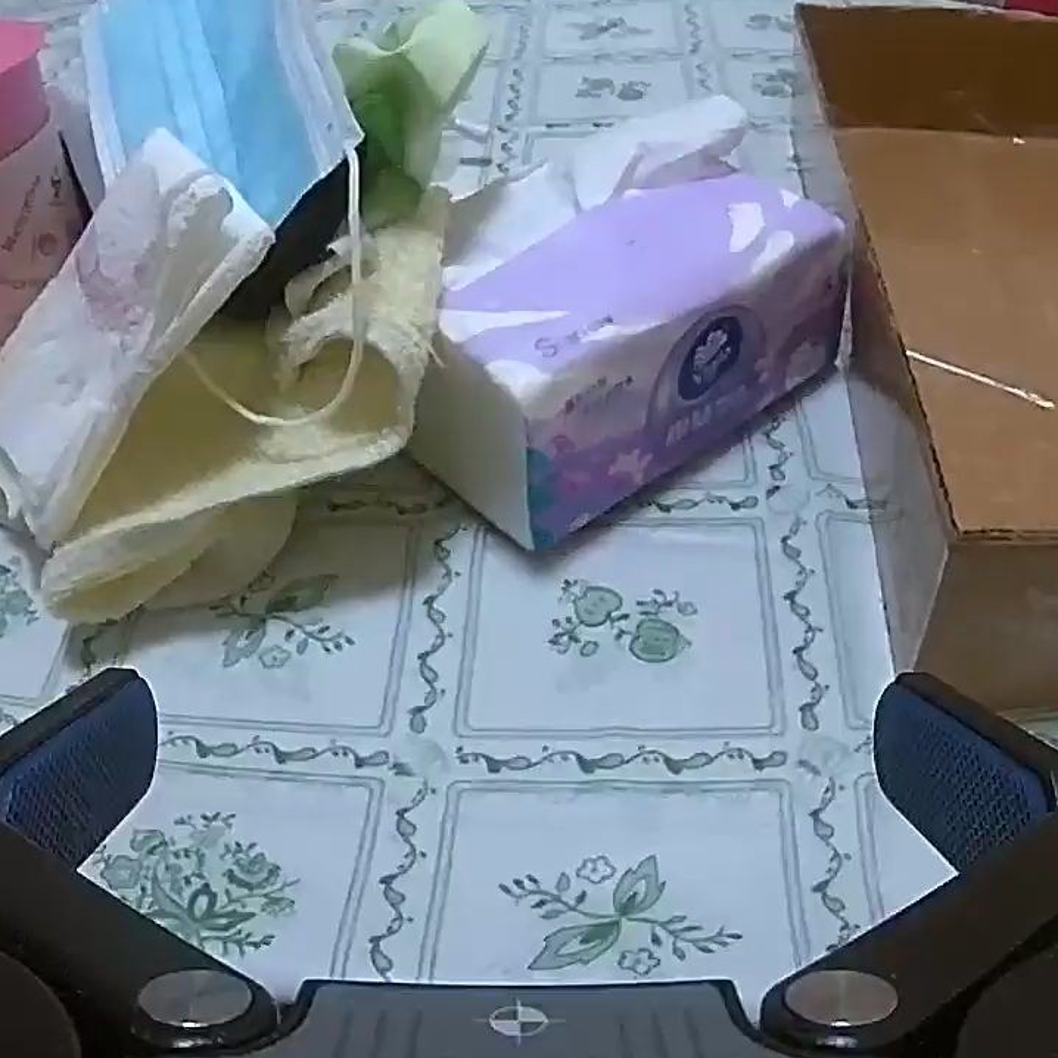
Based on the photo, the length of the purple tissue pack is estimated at 148 millimetres.
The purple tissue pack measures 81 millimetres across.
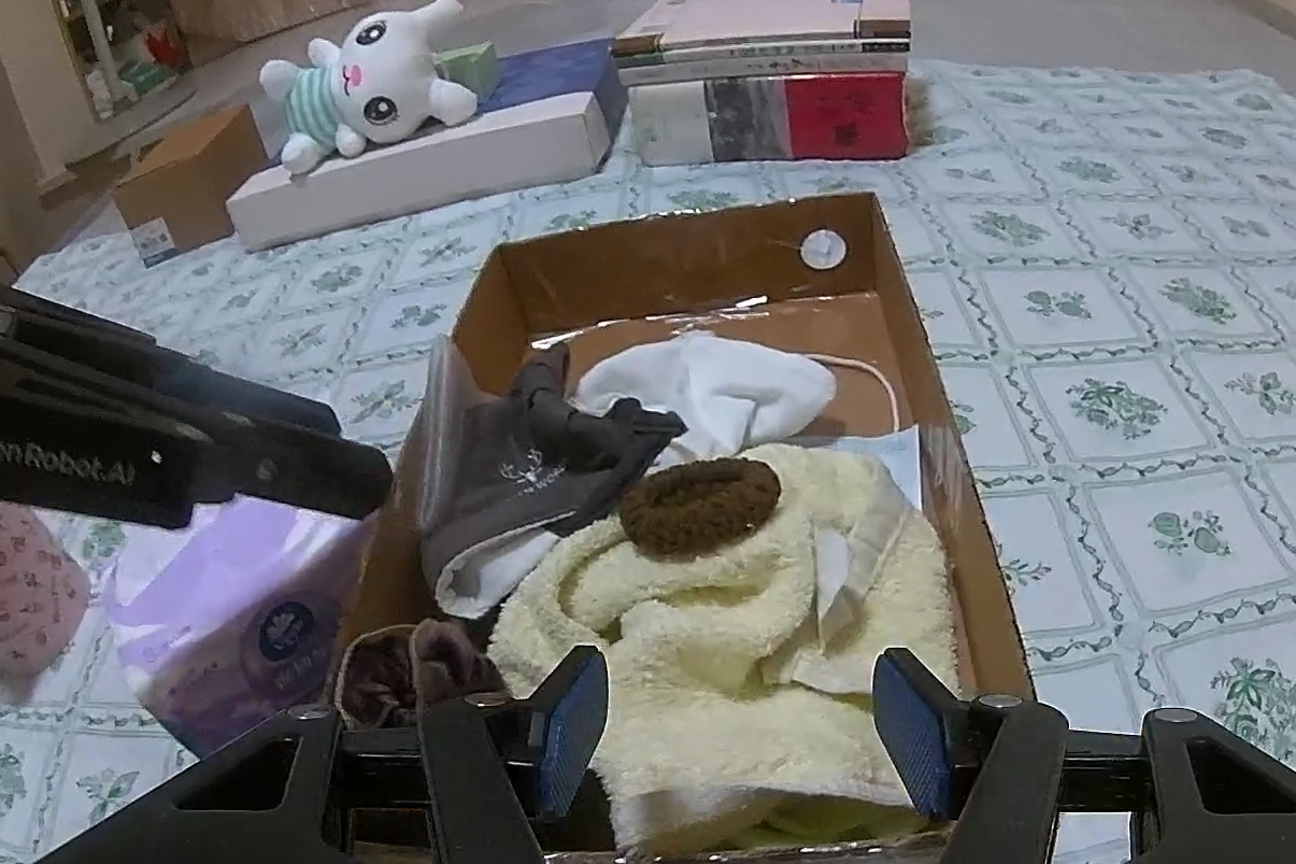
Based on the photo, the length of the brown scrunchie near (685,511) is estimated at 55 millimetres.
